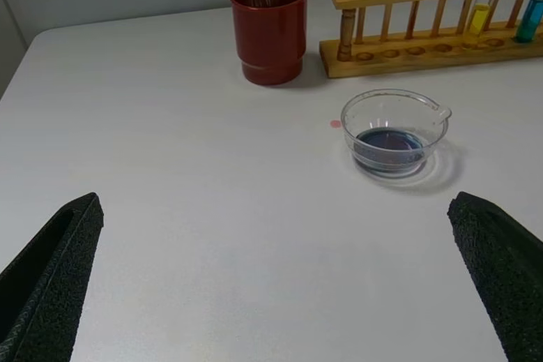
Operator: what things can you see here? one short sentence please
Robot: there's a clear bowl with dark liquid, a reddish-brown cup, and a wooden rack holding yellow and blue tubes on a white table.
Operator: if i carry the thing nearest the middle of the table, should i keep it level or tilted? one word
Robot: level
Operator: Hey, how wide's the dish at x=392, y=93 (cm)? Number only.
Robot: 9.0
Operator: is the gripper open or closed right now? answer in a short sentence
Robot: the gripper is open.
